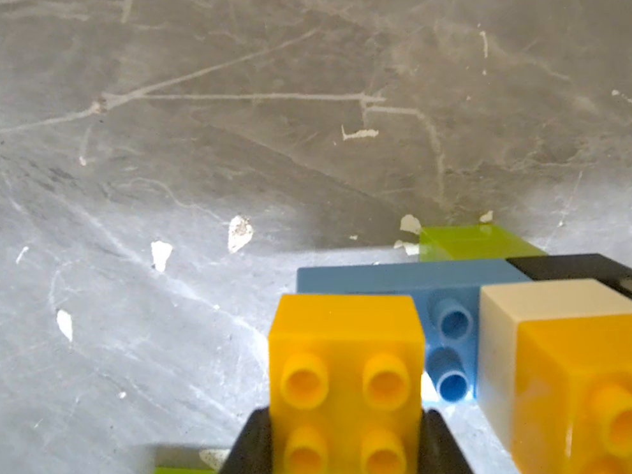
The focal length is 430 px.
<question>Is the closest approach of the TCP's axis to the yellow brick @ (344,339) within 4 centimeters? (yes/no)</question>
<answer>yes</answer>
